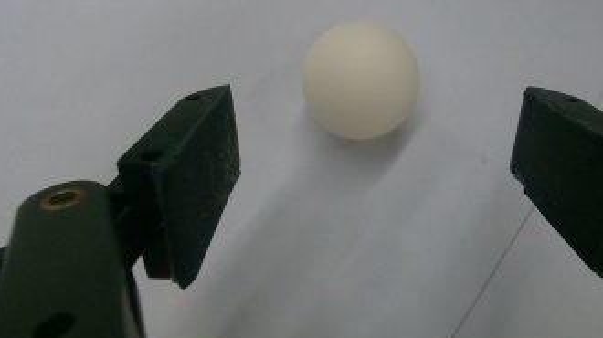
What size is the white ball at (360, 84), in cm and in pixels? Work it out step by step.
True size ~ 3.7 cm
Opposite edges: (360, 22), (360, 137)
Apparent size = 137 - 22 = 115 px
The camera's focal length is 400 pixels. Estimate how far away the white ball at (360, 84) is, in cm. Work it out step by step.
Depth = focal length * true size / apparent size = 400 * 3.7 / 115 = 12.9 cm
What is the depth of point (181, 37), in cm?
16.0
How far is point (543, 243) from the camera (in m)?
0.139
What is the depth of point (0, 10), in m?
0.159
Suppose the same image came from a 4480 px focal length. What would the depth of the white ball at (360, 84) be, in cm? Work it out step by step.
Depth = focal length * true size / apparent size = 4480 * 3.7 / 115 = 144.1 cm
